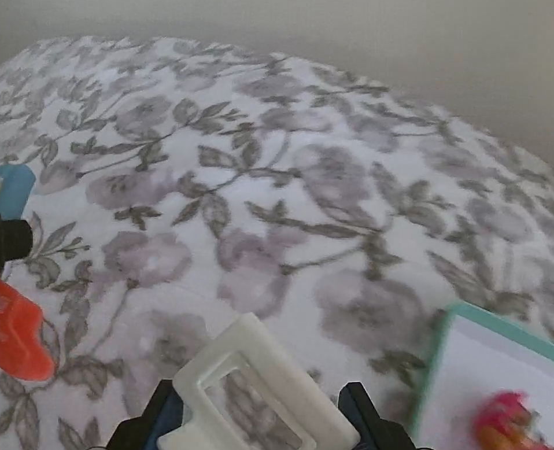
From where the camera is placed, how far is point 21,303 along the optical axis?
10.5 cm

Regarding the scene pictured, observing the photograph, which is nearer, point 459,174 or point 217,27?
point 459,174

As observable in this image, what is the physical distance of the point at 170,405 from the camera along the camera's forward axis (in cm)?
9.1

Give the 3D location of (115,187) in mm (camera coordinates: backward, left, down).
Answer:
(-271, 131, -35)

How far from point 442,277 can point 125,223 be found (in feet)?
0.766

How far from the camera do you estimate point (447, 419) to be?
16.8 centimetres

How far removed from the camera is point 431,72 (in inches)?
15.27

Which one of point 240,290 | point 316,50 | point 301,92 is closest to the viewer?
point 240,290

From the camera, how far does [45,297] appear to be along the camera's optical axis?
20.7cm

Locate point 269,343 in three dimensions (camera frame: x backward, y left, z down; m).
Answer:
(-0.096, 0.002, 0.033)

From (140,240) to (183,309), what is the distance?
6.5 centimetres

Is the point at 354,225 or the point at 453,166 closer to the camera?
the point at 354,225

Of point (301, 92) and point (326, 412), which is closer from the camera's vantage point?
point (326, 412)

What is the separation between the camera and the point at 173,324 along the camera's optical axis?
0.201 m

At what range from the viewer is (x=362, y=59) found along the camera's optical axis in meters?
0.418

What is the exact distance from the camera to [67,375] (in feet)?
0.573

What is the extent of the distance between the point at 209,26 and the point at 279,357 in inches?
20.44

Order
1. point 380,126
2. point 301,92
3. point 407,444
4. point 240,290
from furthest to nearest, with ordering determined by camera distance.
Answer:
point 301,92 → point 380,126 → point 240,290 → point 407,444

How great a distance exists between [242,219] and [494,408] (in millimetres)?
203

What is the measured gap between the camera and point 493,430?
0.139m

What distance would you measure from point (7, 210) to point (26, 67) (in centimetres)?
53.9

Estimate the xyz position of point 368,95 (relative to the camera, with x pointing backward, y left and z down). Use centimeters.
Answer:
(-38.0, -10.4, -15.1)

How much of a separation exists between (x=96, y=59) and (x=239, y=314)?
472 mm
